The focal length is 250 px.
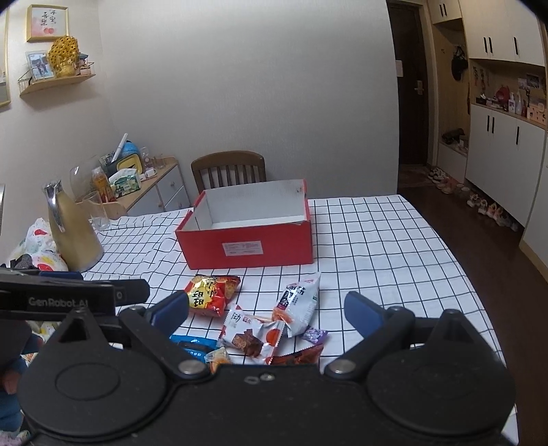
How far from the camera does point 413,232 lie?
0.556 metres

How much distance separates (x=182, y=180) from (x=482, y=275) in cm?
203.7

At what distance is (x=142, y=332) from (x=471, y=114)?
2.780 meters

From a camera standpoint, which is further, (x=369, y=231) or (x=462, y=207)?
(x=462, y=207)

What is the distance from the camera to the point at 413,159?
2.723 meters

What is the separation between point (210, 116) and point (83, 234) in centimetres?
92.3

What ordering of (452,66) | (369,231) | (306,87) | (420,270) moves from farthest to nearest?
(452,66) > (306,87) > (369,231) > (420,270)

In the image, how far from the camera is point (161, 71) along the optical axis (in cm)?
109.5

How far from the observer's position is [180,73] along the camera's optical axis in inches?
43.56

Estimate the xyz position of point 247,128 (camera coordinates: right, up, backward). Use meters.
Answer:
(-0.115, 0.558, -1.276)

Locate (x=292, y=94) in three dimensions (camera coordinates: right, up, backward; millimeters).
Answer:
(122, 706, -1162)

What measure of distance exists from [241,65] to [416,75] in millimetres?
2361

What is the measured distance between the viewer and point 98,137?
1087 millimetres

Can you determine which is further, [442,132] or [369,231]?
[442,132]

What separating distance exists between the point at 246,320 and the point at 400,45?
10.365 ft

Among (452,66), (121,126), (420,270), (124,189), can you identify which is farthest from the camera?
(452,66)

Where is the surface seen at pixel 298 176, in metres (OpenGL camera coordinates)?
(0.166, 0.321, -1.410)

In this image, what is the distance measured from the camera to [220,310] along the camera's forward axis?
0.415 m

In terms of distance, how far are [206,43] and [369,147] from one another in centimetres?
104.8

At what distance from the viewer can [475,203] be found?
1823mm

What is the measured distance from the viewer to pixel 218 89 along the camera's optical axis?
45.71 inches

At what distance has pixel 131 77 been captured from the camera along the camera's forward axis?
1.100 meters
